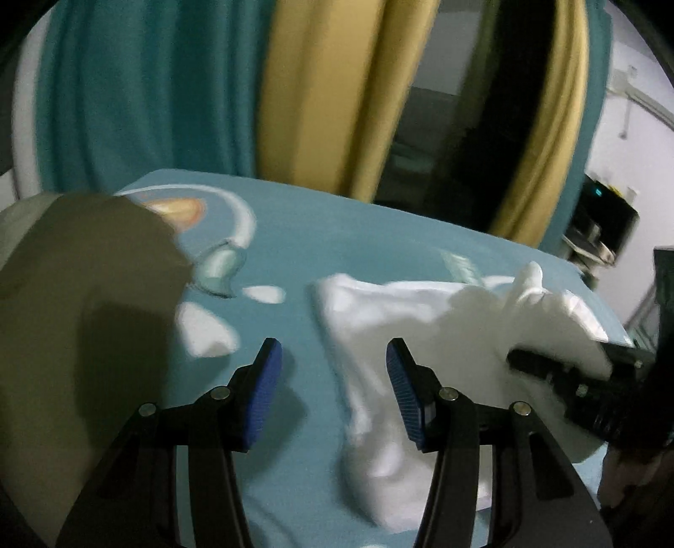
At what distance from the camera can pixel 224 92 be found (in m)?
0.317

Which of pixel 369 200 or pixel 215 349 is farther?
pixel 369 200

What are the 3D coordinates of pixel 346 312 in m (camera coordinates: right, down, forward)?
(0.009, 0.025, 0.204)

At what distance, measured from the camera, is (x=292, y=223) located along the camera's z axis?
31.6cm

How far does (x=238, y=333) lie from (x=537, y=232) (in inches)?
39.54

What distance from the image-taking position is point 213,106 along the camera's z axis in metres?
0.327

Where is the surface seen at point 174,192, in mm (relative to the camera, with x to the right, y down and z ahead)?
(-236, -128, 311)

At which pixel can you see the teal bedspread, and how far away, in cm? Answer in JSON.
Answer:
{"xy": [359, 237], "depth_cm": 32.8}

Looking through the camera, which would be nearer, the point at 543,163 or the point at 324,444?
the point at 324,444

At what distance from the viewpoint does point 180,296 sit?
0.184m

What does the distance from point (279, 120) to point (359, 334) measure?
410mm

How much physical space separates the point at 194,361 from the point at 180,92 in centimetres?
45.5

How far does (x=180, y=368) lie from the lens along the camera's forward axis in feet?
0.469

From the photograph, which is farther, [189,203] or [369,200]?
[369,200]

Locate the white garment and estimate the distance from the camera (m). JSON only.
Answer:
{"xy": [421, 321], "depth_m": 0.218}

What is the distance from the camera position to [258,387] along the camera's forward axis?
0.079 metres

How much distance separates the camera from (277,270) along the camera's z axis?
9.48 inches

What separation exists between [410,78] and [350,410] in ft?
1.591

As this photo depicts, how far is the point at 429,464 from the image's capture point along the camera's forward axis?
0.122 m
